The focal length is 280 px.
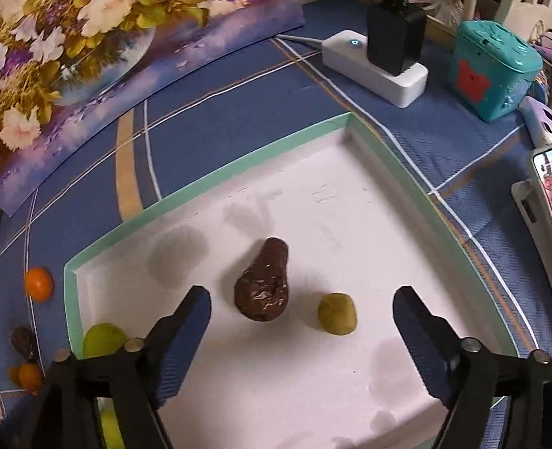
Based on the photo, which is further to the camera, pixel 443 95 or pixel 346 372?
pixel 443 95

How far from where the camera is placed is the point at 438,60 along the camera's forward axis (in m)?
0.248

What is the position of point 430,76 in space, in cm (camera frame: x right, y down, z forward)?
(16.9, -16.5, 23.7)

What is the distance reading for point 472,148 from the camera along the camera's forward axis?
0.630ft

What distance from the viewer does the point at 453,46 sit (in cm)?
26.1

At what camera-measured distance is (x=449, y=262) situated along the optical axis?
0.153m

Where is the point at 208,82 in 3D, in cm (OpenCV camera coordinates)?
(-8.6, -17.2, 29.6)

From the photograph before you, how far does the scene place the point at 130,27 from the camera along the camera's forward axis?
237 mm

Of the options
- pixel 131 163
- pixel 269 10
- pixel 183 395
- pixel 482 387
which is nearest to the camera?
pixel 482 387

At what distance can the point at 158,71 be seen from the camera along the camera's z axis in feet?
0.967

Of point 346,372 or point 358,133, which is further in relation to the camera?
point 358,133

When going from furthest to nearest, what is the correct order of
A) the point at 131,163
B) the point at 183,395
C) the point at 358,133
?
the point at 131,163 → the point at 358,133 → the point at 183,395

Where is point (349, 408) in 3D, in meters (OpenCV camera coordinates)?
(0.043, 0.117, 0.141)

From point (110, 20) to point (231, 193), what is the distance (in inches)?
10.93

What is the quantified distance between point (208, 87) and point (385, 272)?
0.275 metres

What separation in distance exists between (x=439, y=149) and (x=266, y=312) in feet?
0.624

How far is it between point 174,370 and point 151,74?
0.352 meters

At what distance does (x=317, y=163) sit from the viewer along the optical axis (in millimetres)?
215

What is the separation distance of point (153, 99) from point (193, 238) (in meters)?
0.223

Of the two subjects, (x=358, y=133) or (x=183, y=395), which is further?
(x=358, y=133)

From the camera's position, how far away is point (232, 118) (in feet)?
0.838

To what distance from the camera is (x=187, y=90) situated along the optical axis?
0.980 feet

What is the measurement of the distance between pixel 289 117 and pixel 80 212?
0.251 m
